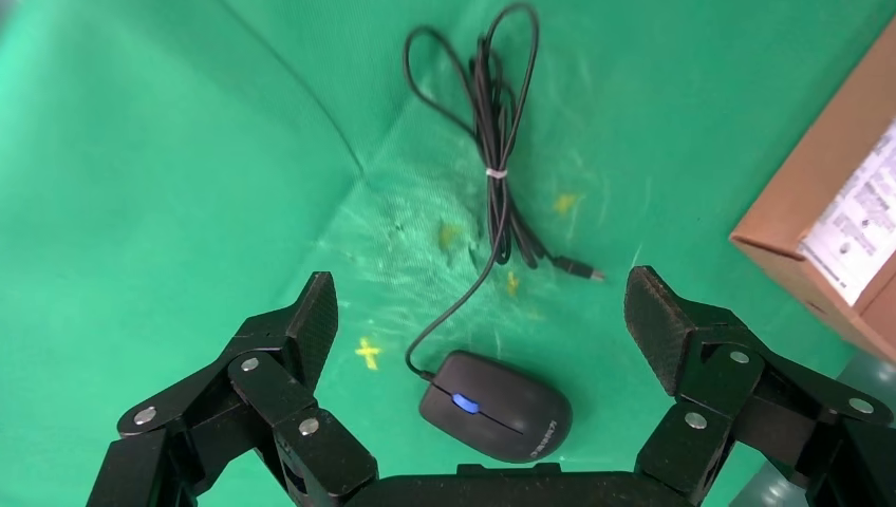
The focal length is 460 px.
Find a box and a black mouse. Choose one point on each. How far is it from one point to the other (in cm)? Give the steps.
Box: pixel (825, 247), depth ≈ 34.1 cm
Black mouse: pixel (486, 404), depth ≈ 27.9 cm
Offset in the image plane ≈ 27.6 cm
Depth offset = 34.1 − 27.9 = 6.2 cm
Distance = √(offset in the image plane² + depth offset²) = √(27.6² + 6.2²) = 28.3 cm
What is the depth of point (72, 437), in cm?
24.3
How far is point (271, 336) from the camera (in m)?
0.110
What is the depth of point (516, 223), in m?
0.260
